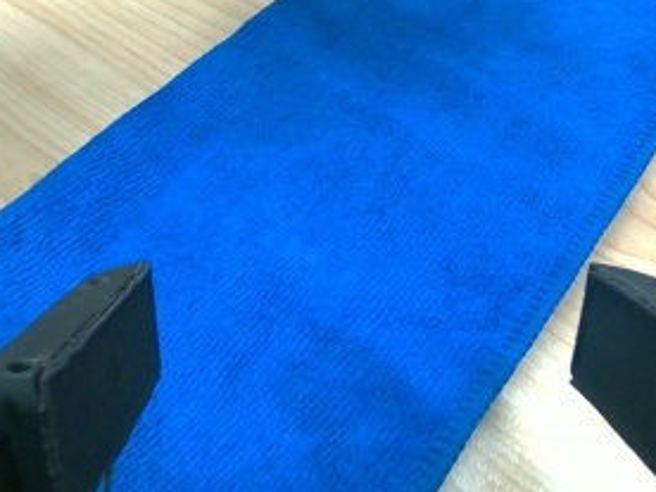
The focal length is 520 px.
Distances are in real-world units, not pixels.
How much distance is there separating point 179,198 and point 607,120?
5.77 inches

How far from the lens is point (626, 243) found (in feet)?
0.509

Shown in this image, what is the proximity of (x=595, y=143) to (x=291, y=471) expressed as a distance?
14.1 centimetres

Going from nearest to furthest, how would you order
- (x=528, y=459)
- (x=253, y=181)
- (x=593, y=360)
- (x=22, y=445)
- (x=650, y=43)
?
(x=22, y=445) → (x=593, y=360) → (x=528, y=459) → (x=253, y=181) → (x=650, y=43)

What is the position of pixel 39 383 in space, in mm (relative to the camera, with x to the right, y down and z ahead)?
(-34, 16, 60)

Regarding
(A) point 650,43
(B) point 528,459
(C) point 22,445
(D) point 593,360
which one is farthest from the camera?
(A) point 650,43

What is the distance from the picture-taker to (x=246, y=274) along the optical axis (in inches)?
6.02

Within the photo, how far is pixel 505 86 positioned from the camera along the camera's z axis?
0.189 m

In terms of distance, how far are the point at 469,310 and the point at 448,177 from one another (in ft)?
0.154

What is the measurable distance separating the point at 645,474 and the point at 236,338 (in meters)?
0.105

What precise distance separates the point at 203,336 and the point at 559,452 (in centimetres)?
9.5

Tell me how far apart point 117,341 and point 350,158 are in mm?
114

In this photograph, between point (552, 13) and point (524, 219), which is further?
point (552, 13)

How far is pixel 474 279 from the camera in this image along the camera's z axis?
0.147 meters

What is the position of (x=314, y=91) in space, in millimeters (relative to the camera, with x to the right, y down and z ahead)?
(-5, -58, 194)

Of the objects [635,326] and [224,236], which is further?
[224,236]

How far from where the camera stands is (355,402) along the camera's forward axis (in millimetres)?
118

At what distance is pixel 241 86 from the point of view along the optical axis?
19.7cm

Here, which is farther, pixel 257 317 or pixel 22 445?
pixel 257 317

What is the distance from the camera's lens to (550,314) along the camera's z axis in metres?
0.142

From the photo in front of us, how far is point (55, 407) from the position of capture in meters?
0.062

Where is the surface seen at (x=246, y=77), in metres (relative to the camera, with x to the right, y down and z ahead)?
(-0.032, -0.065, 0.200)

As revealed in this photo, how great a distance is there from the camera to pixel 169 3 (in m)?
0.244
